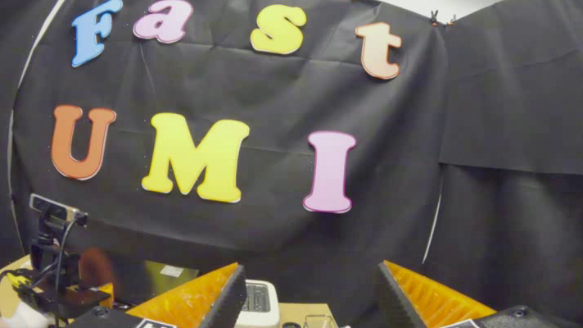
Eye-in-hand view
- The surface at (512, 266) or the surface at (174, 152), farther from camera?
= surface at (174, 152)
- Say how much deeper the surface at (358, 61) sits than the surface at (123, 175). I need it in inches. No need to be exact. Digits only.
= 6
- Find the distance between the surface at (332, 249) and the camera. I need it in inches. No need to be exact. Digits only.
= 34
- Compute the depth of the surface at (141, 13) in camera coordinates. I need it in inches. No need to be exact. Digits only.
= 29
- What's the spatial distance between the surface at (512, 266) and the surface at (332, 249)? I need it in inches. No need to be exact. Digits only.
= 24
- What depth does the camera see the surface at (486, 41) at? I need it in inches. No need to be exact. Digits only.
= 25
